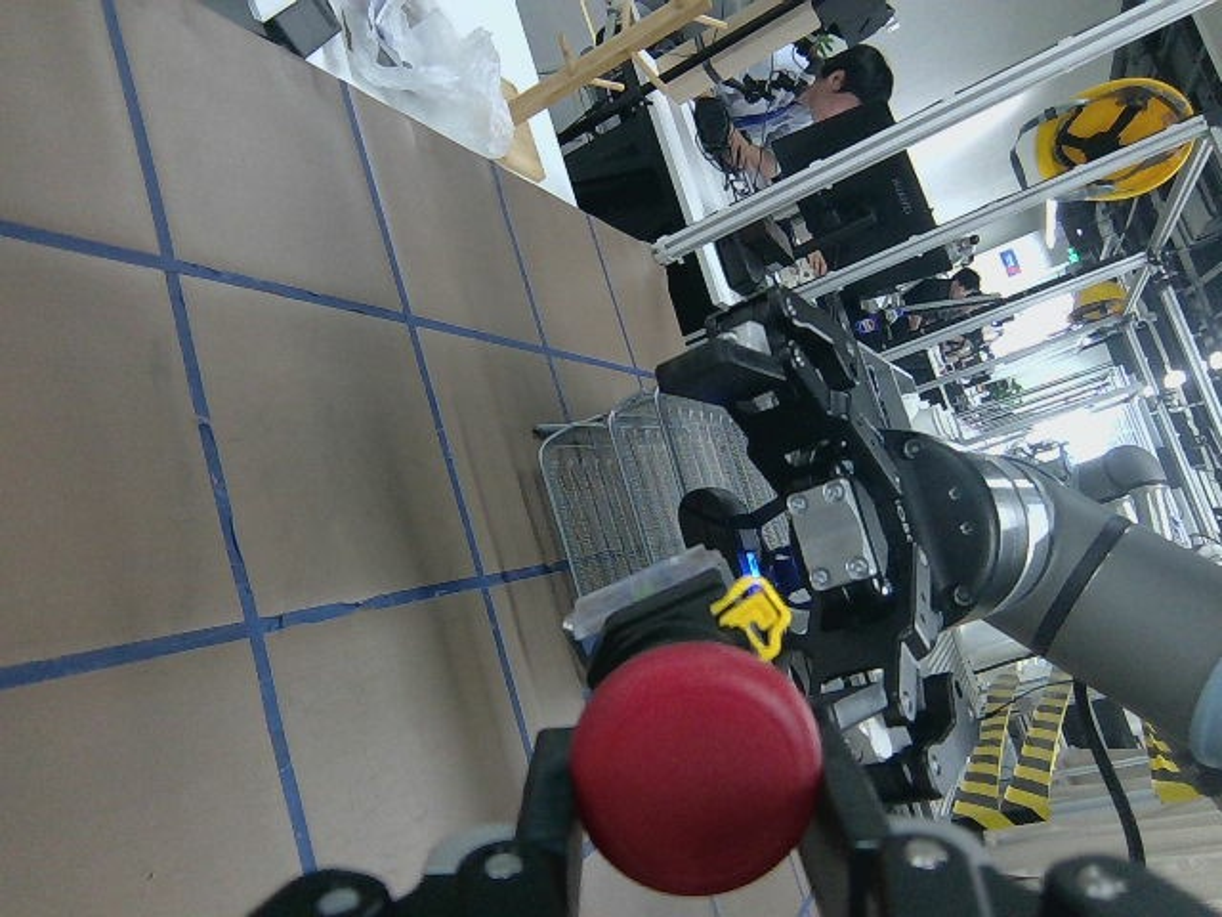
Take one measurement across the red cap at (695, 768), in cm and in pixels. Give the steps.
Real size: about 3.6 cm
Edge pixels: (571, 768), (820, 768)
Size in pixels = 820 - 571 = 249 px
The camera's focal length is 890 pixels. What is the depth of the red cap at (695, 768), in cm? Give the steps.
Distance from the camera = focal length * real size / size in pixels = 890 * 3.6 / 249 = 12.9 cm
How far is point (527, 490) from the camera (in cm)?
85.6
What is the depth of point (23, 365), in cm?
45.9
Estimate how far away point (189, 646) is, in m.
0.49
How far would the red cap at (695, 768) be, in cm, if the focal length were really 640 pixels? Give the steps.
Distance from the camera = focal length * real size / size in pixels = 640 * 3.6 / 249 = 9.3 cm
